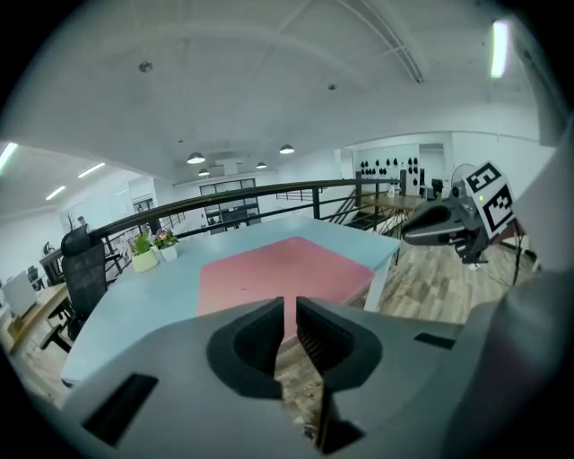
Question: how about the point at [294, 111], is it farther than 1.8 m from the camera
True or false?
Answer: True.

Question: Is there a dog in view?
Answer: No, there is no dog in view.

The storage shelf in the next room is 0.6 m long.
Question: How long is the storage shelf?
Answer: The storage shelf is 0.6 m long.

Question: What's the camera depth reading for the point at [236, 123]? No need to be exact.
Answer: Approximately 3.4 m.

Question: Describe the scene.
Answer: A wide-angle view shows a bright, white-walled room with a pale blue table that has a pink mat on it. Two potted plants stand on the table near a black office chair, and a dark railing runs behind it. Black gripper fingers are in the foreground, and another gripper with a black-and-white marker is on the right.

Question: Seen from the camera, which is farther off, the point at [402, 161] or the black railing @ [271, 189]?
Answer: The point at [402, 161].

